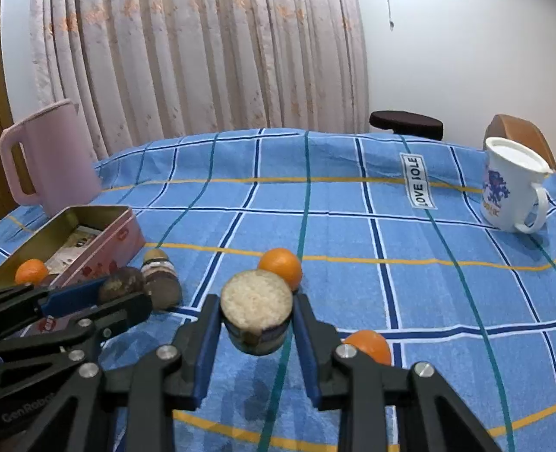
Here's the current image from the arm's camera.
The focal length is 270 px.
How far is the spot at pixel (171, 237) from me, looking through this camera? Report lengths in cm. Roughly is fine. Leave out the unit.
28

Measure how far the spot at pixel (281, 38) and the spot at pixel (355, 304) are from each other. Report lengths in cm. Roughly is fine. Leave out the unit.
170

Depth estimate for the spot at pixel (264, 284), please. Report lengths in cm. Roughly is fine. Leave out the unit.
12

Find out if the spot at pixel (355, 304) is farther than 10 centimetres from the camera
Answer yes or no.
yes

